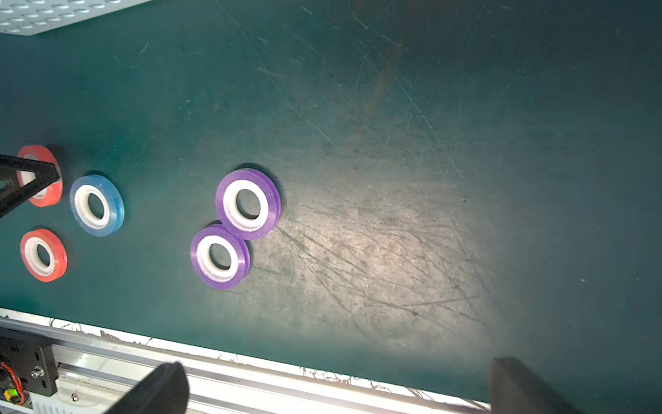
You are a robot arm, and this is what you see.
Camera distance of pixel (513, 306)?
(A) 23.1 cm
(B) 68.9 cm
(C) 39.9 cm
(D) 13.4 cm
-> A
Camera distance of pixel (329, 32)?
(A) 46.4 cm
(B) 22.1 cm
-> B
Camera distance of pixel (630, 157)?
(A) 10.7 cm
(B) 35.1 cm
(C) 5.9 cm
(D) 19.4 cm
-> D
